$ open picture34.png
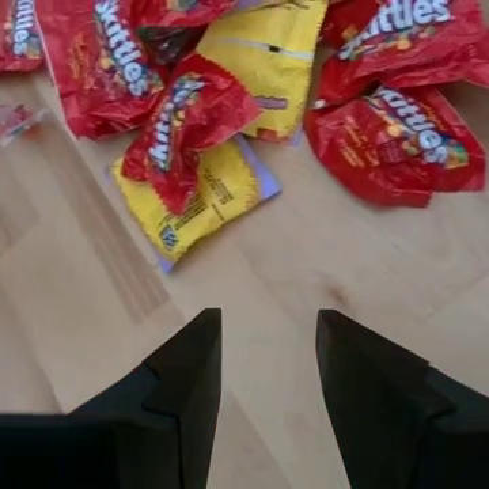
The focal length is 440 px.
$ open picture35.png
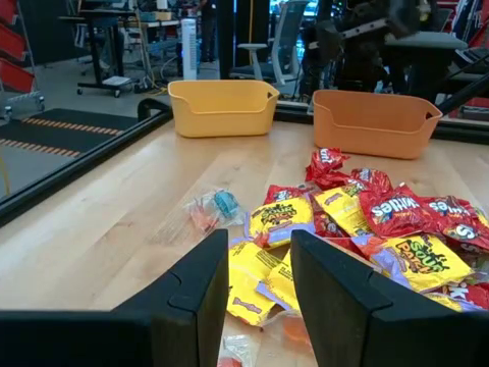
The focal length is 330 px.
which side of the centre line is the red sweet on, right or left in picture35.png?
right
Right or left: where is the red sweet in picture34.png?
right
